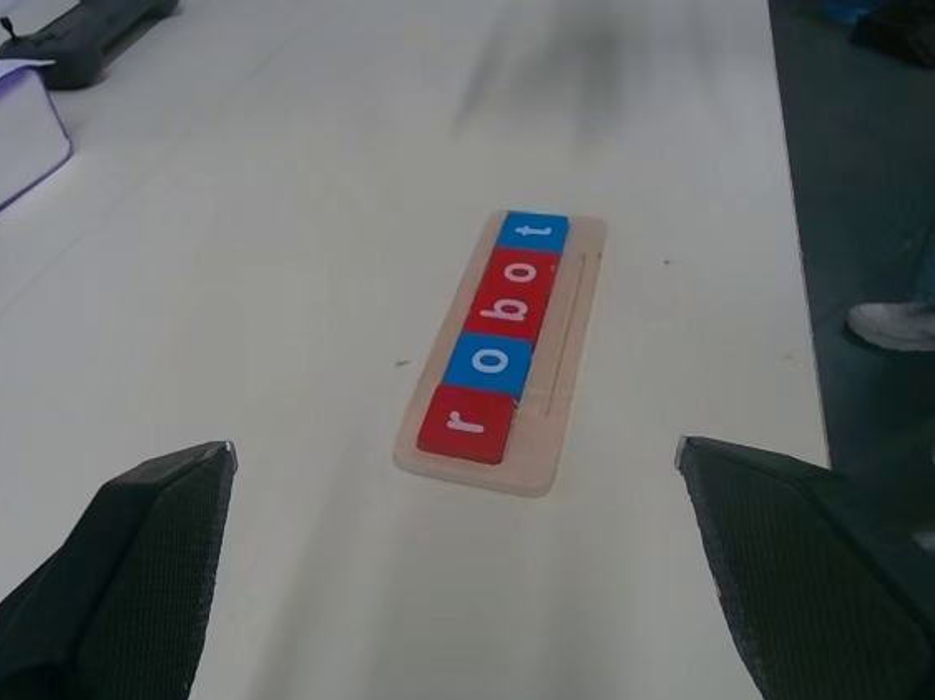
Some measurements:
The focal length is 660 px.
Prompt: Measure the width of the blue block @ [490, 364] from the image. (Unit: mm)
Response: 30

